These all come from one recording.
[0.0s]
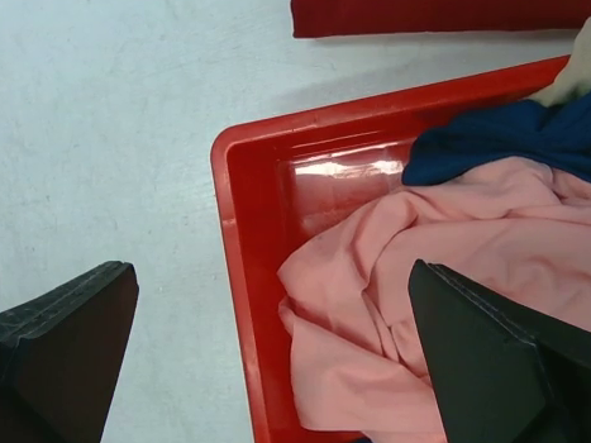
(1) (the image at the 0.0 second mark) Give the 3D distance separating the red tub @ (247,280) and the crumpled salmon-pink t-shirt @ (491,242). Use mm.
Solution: about 149 mm
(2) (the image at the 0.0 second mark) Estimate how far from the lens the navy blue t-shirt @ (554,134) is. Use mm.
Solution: about 261 mm
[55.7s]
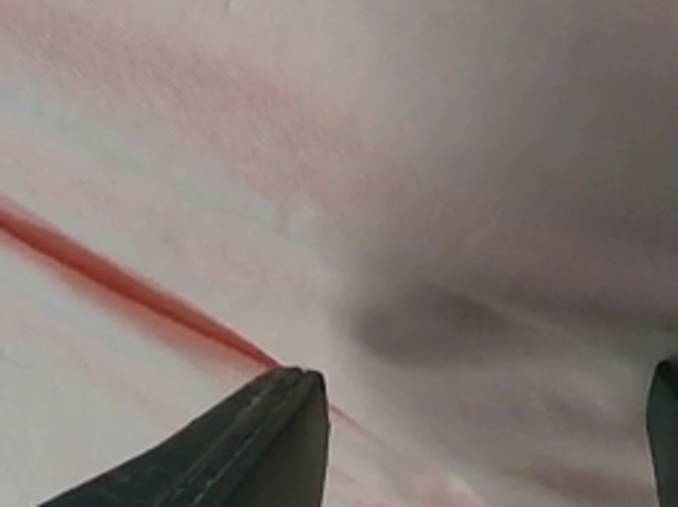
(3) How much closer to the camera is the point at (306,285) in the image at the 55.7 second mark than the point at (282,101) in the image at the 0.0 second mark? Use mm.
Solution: 225 mm
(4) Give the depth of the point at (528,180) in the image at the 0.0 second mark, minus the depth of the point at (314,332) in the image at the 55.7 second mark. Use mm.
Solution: 97 mm
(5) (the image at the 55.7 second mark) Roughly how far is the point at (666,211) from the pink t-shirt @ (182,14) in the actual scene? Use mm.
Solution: about 70 mm
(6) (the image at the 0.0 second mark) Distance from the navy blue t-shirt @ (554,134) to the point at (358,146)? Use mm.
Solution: about 137 mm
